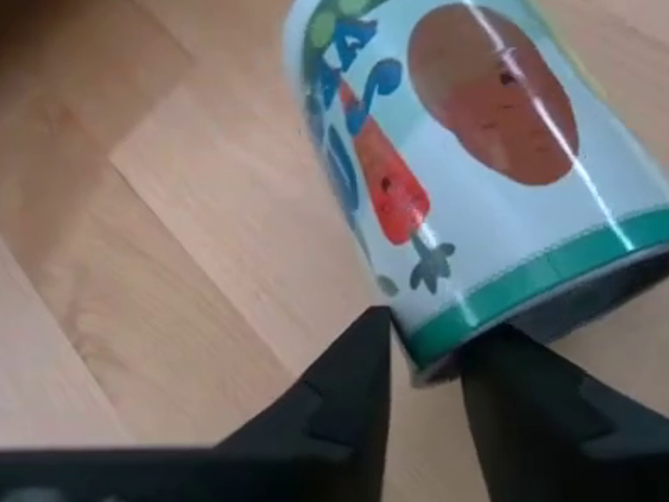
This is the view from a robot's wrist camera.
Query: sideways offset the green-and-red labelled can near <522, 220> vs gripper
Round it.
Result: 0.01 m right
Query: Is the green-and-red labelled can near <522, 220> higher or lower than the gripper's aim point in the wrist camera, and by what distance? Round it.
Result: 0.03 m up
